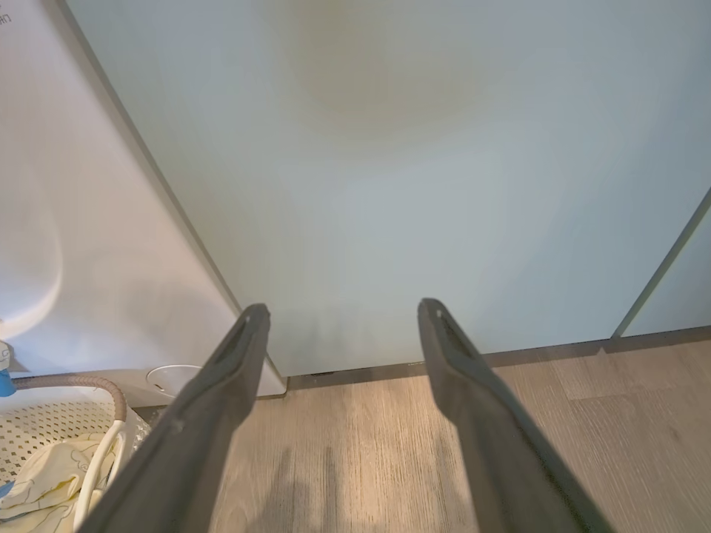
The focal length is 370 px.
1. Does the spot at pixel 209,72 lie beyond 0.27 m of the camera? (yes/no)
no
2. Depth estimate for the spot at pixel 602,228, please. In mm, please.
311 mm
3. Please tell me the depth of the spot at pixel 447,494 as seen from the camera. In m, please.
0.432 m
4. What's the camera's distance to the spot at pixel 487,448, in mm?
67 mm
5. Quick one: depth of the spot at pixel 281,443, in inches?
19.4 in
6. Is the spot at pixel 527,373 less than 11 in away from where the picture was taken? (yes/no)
no
